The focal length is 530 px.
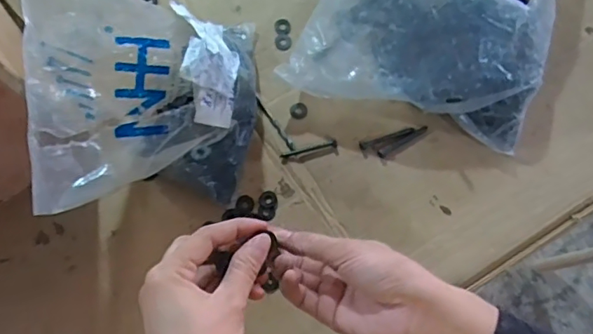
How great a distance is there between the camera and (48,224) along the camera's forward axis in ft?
1.847

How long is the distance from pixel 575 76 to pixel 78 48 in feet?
1.731

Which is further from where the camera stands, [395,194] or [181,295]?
[395,194]

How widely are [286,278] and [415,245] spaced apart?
0.681ft

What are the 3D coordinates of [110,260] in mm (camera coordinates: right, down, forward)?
(-193, 97, 551)

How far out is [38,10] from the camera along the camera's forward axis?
1.463 ft

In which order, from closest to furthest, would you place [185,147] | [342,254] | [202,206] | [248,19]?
[342,254], [185,147], [202,206], [248,19]

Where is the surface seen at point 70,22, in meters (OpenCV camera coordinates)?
(-0.194, -0.124, 0.455)

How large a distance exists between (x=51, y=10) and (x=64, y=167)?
5.27 inches

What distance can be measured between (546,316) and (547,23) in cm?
95.6

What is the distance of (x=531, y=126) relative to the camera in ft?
1.920

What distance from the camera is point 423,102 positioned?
56.3cm

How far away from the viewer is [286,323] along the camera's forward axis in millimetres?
517

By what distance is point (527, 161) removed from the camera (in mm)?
574

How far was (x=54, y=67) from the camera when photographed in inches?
17.46

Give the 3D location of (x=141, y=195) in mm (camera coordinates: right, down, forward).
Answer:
(-166, 30, 569)

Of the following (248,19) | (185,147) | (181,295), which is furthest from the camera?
(248,19)

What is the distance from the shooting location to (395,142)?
1.910 ft

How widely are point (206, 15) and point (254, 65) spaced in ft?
0.298

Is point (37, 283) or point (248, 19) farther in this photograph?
point (248, 19)

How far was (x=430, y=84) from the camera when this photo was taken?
554mm

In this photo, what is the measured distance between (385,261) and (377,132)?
0.244 metres

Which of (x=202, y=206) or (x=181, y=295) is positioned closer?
(x=181, y=295)
